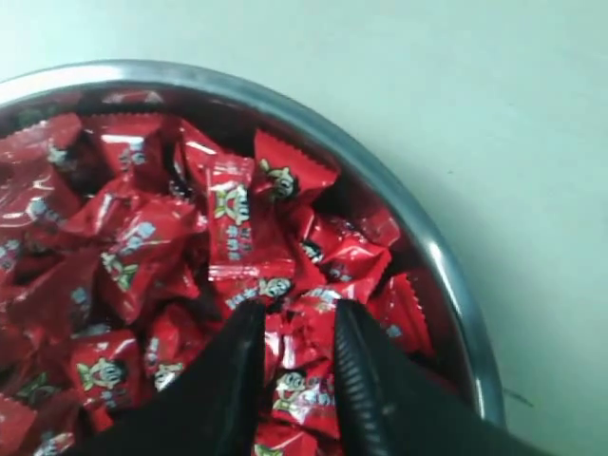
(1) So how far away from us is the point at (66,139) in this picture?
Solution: Around 6.1 in.
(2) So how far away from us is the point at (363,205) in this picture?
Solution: Around 6.1 in.
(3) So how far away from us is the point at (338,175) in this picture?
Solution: Around 5.9 in.
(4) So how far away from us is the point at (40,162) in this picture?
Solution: Around 6.0 in.
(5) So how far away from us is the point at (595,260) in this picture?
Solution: Around 6.8 in.
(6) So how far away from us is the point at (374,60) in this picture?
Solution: Around 7.1 in.
